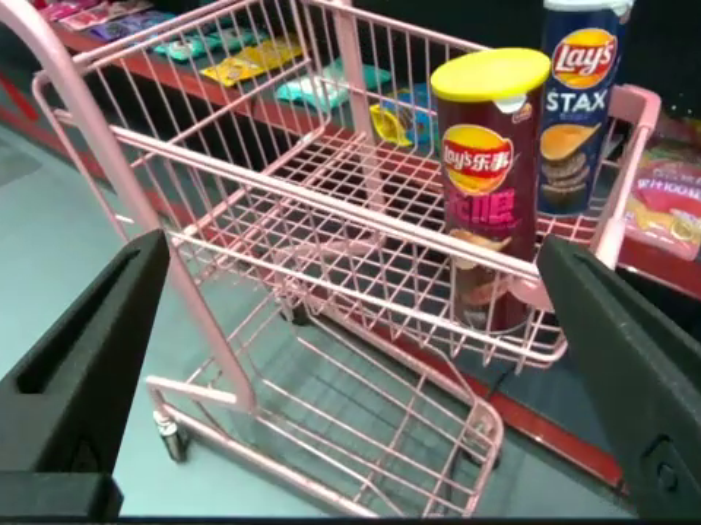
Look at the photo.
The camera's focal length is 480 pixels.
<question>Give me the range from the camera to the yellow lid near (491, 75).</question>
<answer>292 mm</answer>
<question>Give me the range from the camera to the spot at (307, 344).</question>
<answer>1112 mm</answer>
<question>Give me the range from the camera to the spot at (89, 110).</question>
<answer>367 mm</answer>
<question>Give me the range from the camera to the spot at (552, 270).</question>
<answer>124 mm</answer>
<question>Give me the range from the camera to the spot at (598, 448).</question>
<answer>872 mm</answer>
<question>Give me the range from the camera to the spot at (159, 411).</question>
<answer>869 mm</answer>
